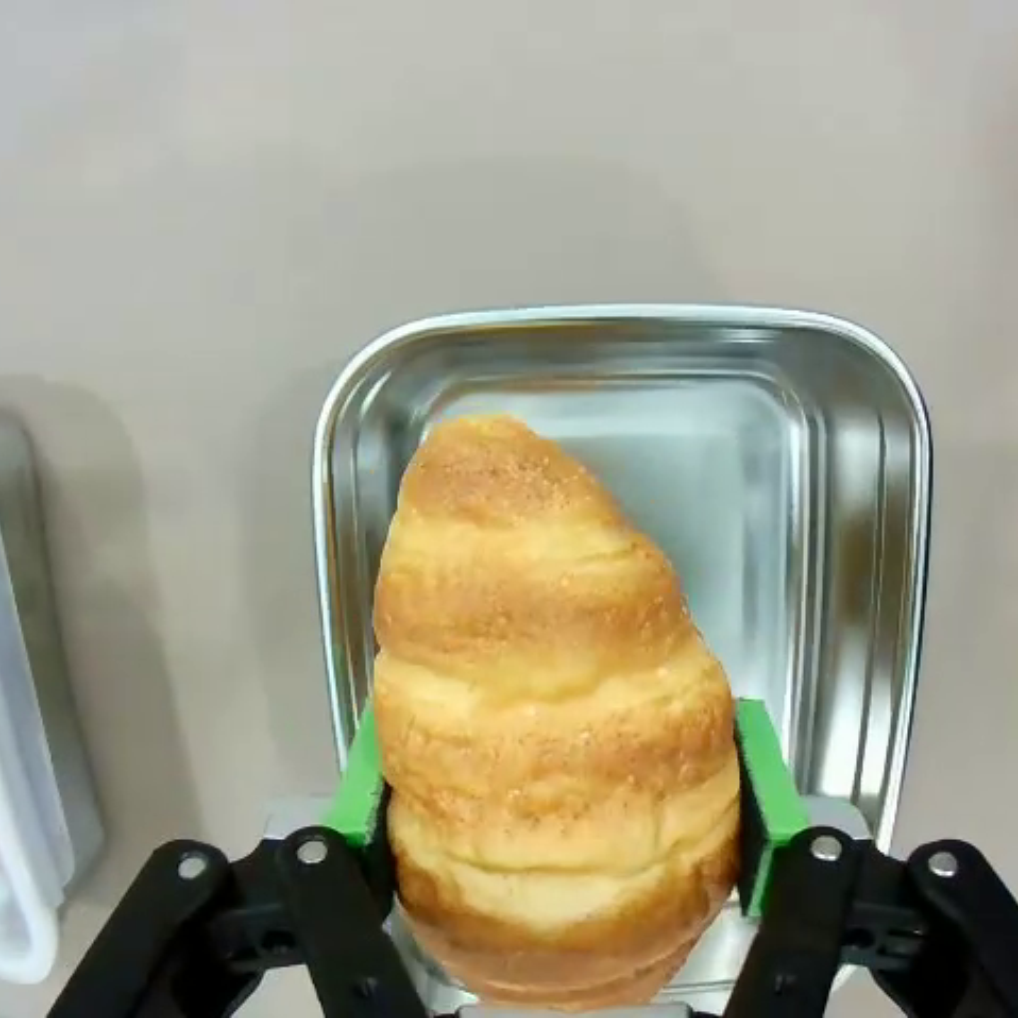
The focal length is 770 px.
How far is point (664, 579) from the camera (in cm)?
11.1
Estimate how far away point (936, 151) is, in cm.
18.7
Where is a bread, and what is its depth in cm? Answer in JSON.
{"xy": [553, 704], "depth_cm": 10.0}
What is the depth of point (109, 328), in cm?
19.8
